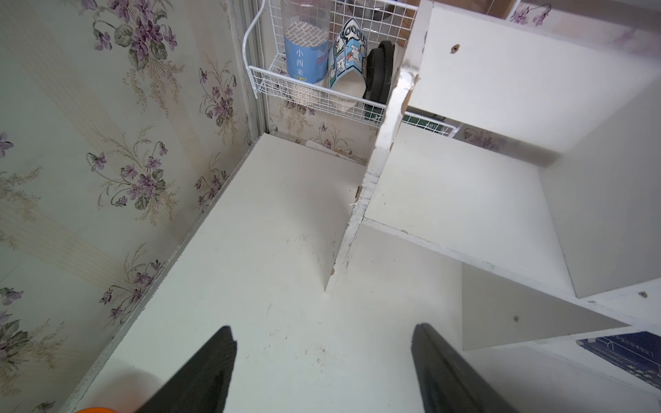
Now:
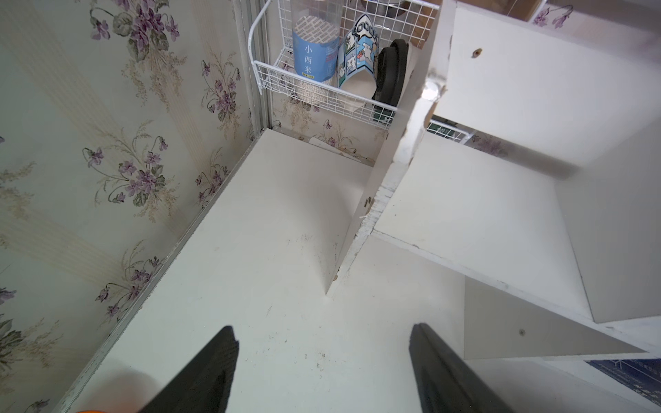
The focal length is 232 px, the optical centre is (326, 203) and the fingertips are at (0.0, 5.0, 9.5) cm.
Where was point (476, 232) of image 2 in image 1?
[463, 217]
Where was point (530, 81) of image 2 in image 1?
[506, 72]
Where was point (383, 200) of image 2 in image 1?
[370, 186]
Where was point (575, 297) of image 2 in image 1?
[558, 275]
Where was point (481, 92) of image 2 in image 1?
[461, 84]
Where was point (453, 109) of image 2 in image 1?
[437, 102]
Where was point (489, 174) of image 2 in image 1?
[476, 165]
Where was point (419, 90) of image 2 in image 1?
[396, 80]
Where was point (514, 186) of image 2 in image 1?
[501, 175]
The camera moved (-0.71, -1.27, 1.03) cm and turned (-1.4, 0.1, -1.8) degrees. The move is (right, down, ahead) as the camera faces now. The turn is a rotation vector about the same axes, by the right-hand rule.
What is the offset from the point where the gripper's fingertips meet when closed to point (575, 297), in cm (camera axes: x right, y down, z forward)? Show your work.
In image 1: (558, 275)
Lens distortion: small
With the camera's turn undone = (558, 275) rotated by (1.4, -0.1, 1.8) degrees = (553, 276)
Disparity in x = 553 - 575 = -22 px
Pixels from centre = 553 - 326 = 227 px
Depth = (focal length × move right - pixels from centre × move ahead) / disparity = (232 × (-0.71) - 227 × 1.03) / (-22) = (-164.72 - 233.81) / (-22) = -398.53 / (-22) = 18.1 cm
Right of the camera ≈ 19.5 cm
Down from the camera ≈ 6.9 cm
From the fingertips = (right, down, depth) - fingertips = (19.5, 6.9, 18.1) - (0.0, 5.0, 9.5) = (19.5, 1.9, 8.6) cm
Between the fingers? no
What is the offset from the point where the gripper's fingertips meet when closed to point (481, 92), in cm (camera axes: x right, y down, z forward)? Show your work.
In image 1: (461, 84)
Lens distortion: small
With the camera's turn undone = (461, 84) rotated by (1.4, -0.1, 1.8) degrees = (466, 81)
Disparity in x = 466 - 481 = -15 px
Pixels from centre = 466 - 326 = 140 px
Depth = (focal length × move right - pixels from centre × move ahead) / disparity = (232 × (-0.71) - 140 × 1.03) / (-15) = (-164.72 - 144.2) / (-15) = -308.92 / (-15) = 20.6 cm
Right of the camera ≈ 13.8 cm
Down from the camera ≈ -9.3 cm
From the fingertips = (right, down, depth) - fingertips = (13.8, -9.3, 20.6) - (0.0, 5.0, 9.5) = (13.8, -14.3, 11.1) cm
Between the fingers? no
